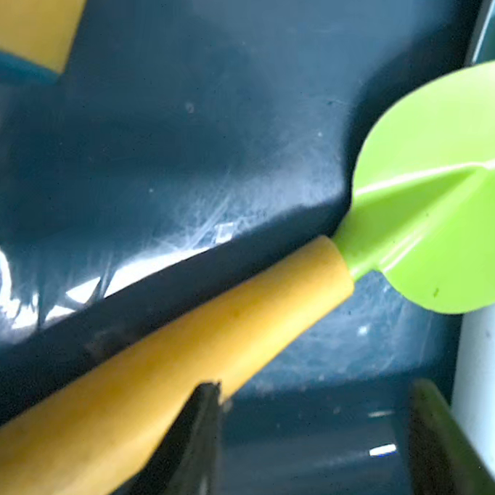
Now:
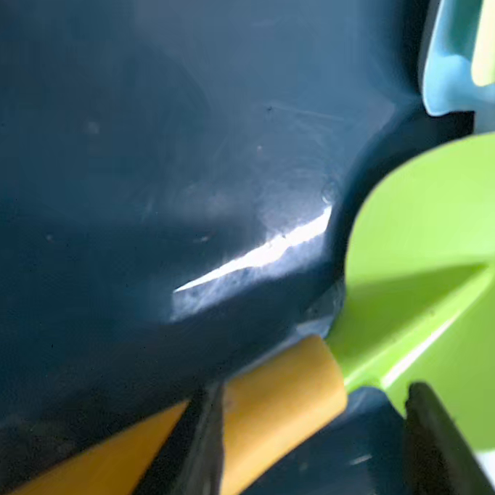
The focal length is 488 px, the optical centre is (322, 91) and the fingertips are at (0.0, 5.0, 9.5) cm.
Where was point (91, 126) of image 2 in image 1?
[187, 105]
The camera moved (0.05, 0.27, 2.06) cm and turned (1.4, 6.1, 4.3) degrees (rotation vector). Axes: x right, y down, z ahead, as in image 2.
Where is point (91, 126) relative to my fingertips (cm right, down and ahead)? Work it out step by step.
Same point in image 1: (187, 105)
Lens distortion: small
Corrected for the turn = (187, 105) rotated by (-1.4, -6.1, -4.3) degrees = (131, 130)
Disparity in x = 131 - 91 = 40 px
Pixels from centre = 131 - 322 = -191 px
Depth = (focal length × move right - pixels from centre × move ahead) / disparity = (488 × 0.05 - (-191) × 2.06) / 40 = (24.4 - (-393.46)) / 40 = 417.86 / 40 = 10.4 cm
Right of the camera = (x - centre x) × depth / focal length = (91 - 322) × 10.4 / 488 = -4.9 cm
Down from the camera = (y - centre y) × depth / focal length = (126 - 91) × 10.4 / 488 = 0.7 cm
From the fingertips = (right, down, depth) - fingertips = (-4.9, 0.7, 10.4) - (0.0, 5.0, 9.5) = (-4.9, -4.3, 0.9) cm
Would the fingertips close on that exact spot? no
